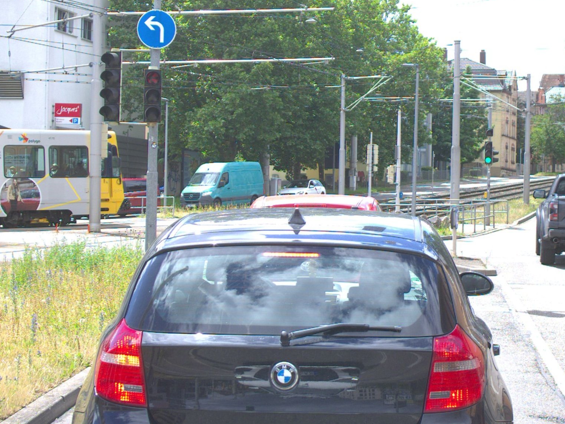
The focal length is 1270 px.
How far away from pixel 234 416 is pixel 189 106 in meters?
71.7

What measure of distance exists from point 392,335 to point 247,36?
228 ft

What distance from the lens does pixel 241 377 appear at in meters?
4.35

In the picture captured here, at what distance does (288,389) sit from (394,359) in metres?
0.38

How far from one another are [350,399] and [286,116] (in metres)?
68.2

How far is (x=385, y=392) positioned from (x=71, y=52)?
6729 cm

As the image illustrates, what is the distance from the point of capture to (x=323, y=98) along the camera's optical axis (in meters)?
77.4

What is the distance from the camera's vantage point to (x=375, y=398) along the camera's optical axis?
4356 mm

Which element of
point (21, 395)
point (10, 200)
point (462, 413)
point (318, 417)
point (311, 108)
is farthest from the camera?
point (311, 108)

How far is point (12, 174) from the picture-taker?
43846 millimetres

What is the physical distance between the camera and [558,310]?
53.5ft

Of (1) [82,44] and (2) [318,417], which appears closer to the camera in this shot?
(2) [318,417]

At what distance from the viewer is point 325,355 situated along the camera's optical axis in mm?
4494

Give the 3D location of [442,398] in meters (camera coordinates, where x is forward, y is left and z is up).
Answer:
(4.43, -0.56, -0.65)

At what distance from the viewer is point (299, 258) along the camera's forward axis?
15.3 ft

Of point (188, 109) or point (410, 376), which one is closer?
point (410, 376)

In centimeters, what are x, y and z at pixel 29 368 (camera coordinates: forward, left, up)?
(938, 186, -115)

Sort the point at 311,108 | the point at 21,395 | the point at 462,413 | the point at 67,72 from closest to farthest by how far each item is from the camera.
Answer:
the point at 462,413, the point at 21,395, the point at 67,72, the point at 311,108

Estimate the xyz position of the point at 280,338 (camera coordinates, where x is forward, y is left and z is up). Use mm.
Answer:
(4317, 8, -428)

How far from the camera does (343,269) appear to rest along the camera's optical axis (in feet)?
15.2

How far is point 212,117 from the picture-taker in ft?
237

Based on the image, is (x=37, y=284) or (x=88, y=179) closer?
(x=37, y=284)

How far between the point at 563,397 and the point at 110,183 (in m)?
31.8
